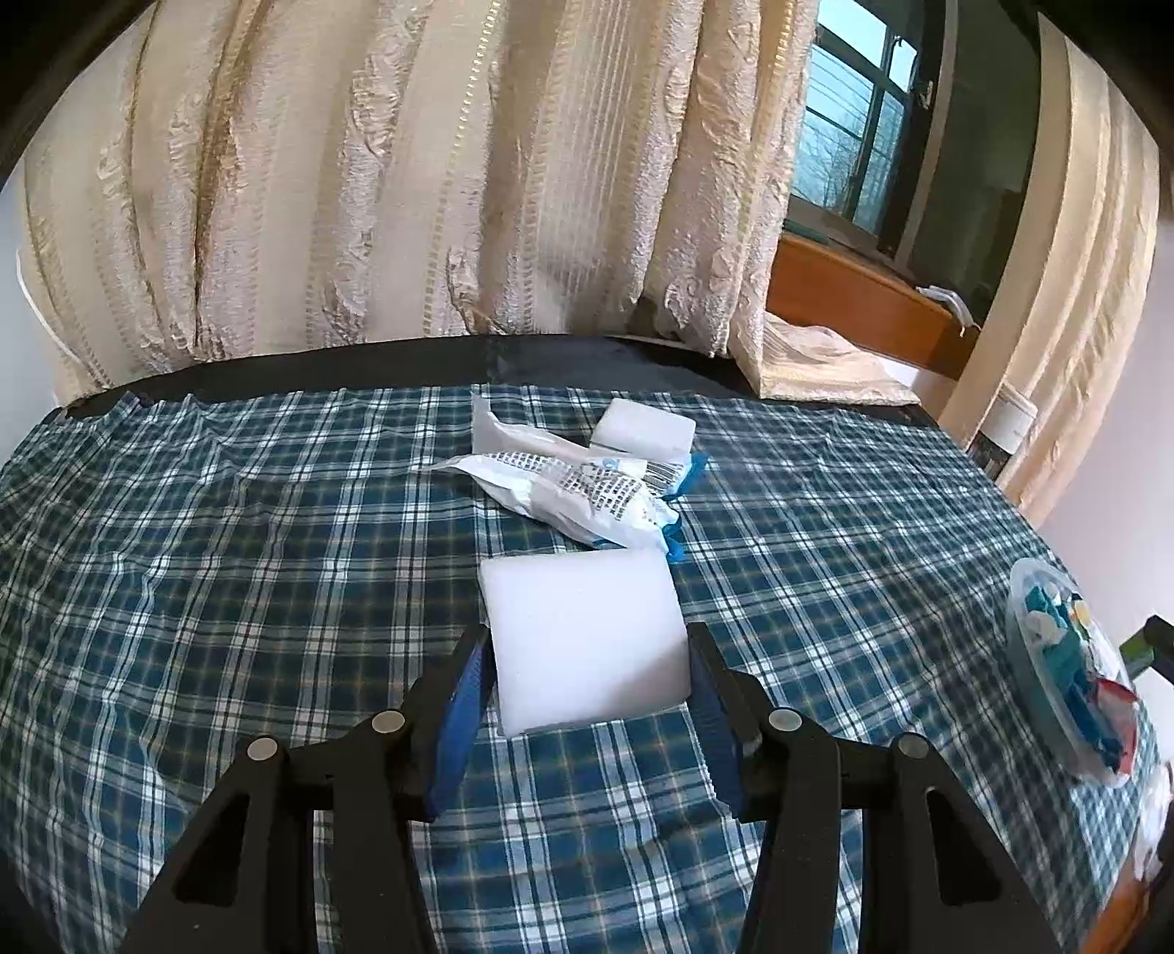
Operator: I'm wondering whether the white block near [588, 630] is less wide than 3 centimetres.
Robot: no
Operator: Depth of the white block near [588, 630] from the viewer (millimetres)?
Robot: Around 107 millimetres.
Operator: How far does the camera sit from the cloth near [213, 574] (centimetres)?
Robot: 16.9 centimetres.
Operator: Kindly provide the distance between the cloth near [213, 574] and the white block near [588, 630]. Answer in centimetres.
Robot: Just about 20.0 centimetres.
